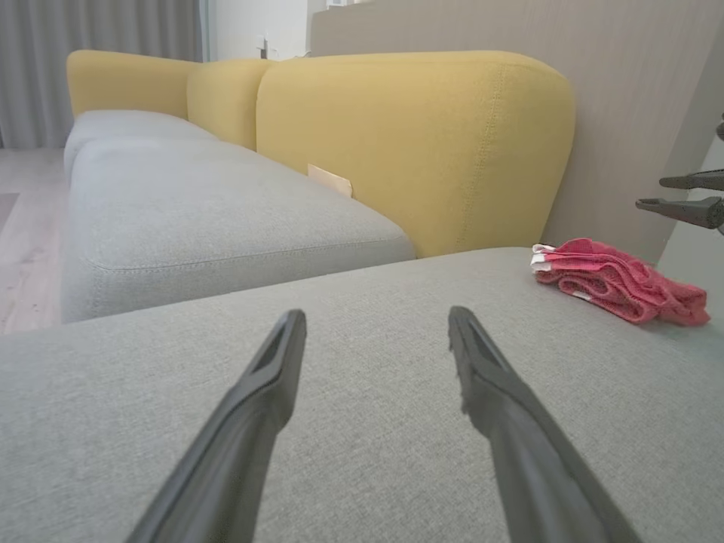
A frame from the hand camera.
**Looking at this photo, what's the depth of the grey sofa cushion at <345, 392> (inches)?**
8.8 in

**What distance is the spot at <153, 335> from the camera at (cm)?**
26.9 cm

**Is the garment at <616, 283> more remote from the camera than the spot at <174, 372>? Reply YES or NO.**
YES

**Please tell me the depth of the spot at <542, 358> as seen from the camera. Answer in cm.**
28.3 cm

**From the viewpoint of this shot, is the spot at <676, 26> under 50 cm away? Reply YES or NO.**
NO

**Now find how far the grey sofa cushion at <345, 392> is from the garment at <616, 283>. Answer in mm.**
317 mm

